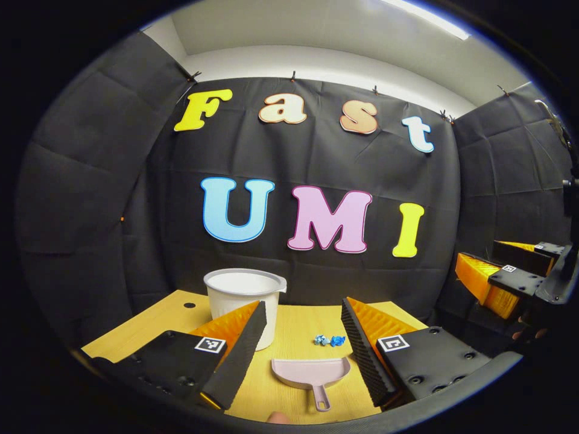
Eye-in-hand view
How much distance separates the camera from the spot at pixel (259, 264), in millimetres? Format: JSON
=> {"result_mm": 758}
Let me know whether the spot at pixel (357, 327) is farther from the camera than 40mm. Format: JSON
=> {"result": true}
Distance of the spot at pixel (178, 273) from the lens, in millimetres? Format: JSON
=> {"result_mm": 704}
